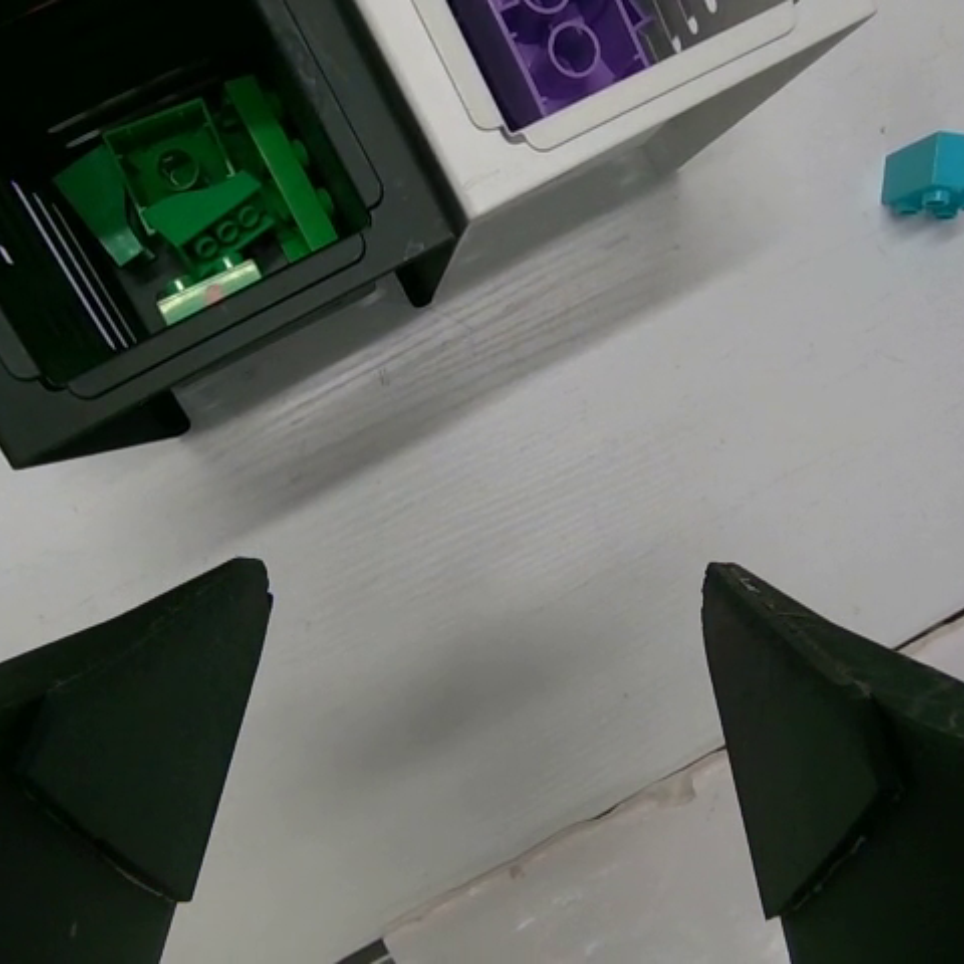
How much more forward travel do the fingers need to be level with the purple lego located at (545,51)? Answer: 12.1 centimetres
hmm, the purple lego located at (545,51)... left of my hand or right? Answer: right
